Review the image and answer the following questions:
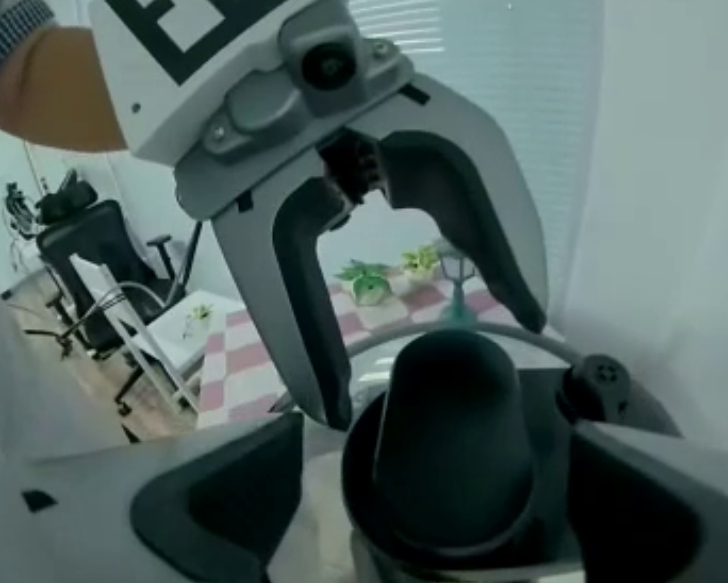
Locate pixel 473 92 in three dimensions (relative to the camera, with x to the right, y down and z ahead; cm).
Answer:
(21.1, -40.8, 56.4)

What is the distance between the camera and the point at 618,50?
1.185ft

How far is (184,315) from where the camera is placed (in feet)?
4.279

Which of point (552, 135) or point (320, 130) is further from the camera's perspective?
point (552, 135)

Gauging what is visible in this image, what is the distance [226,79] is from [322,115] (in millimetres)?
43

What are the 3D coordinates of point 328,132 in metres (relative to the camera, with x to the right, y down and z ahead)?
(-0.016, -0.065, 0.127)

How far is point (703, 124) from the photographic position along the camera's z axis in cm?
33.5

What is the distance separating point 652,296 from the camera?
558 mm

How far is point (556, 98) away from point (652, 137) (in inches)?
7.86

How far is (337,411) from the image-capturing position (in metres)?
0.132

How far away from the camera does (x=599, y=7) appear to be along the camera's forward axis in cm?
34.1

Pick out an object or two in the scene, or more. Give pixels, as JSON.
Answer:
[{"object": "black knob", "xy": [452, 445]}]

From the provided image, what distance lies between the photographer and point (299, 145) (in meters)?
0.127

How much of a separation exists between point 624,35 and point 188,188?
0.676 m

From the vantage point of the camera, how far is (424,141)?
0.396 feet

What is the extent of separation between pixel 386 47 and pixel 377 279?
480 mm

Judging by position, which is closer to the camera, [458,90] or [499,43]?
[499,43]
